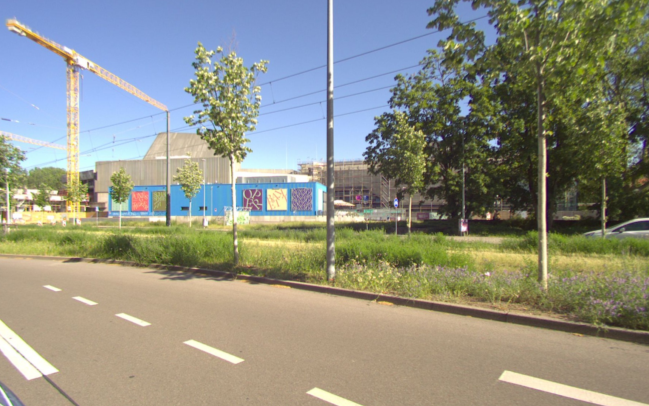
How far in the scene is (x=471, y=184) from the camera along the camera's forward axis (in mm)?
29734

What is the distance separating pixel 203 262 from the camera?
35.0 ft

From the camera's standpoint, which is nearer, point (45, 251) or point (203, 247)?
point (203, 247)

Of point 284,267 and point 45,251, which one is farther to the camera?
point 45,251

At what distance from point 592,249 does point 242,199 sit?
7145cm

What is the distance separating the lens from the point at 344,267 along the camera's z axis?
872 centimetres

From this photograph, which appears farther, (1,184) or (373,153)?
(373,153)

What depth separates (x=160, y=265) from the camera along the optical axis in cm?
1049

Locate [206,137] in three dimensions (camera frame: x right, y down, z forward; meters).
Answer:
(-3.27, -1.76, 10.34)

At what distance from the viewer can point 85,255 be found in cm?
1297

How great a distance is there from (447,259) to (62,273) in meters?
10.0

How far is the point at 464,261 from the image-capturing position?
7788 millimetres

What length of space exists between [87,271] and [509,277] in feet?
35.1

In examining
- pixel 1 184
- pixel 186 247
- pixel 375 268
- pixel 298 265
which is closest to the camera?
pixel 375 268

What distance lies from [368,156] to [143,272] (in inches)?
974

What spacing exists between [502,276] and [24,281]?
10741 mm

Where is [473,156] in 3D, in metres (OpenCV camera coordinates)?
(11.09, -3.37, 28.98)

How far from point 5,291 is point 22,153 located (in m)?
17.0

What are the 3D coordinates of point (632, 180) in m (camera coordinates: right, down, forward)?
(23.96, -1.67, 30.75)

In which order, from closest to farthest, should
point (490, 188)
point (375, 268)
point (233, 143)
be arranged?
point (375, 268), point (233, 143), point (490, 188)

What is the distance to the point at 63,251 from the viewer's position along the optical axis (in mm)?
13862

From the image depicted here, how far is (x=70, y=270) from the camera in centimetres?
1075

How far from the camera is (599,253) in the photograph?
1179cm
